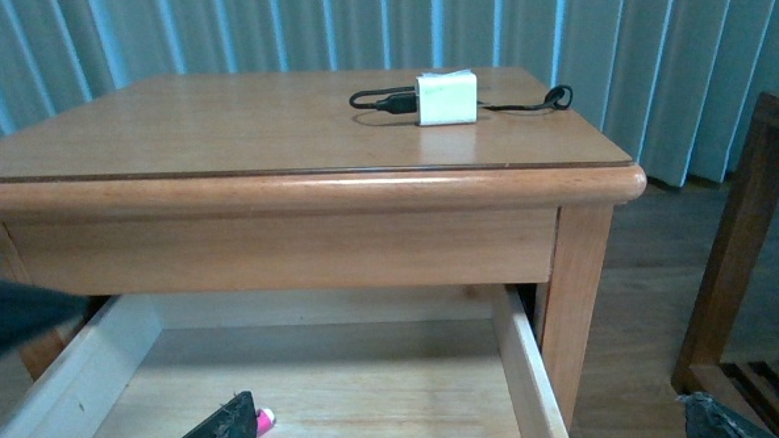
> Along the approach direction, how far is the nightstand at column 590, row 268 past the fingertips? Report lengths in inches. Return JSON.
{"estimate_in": 10.4}
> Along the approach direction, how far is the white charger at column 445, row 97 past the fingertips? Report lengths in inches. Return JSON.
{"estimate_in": 14.5}
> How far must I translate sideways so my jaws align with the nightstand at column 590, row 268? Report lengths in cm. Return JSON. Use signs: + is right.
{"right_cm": 11.6}
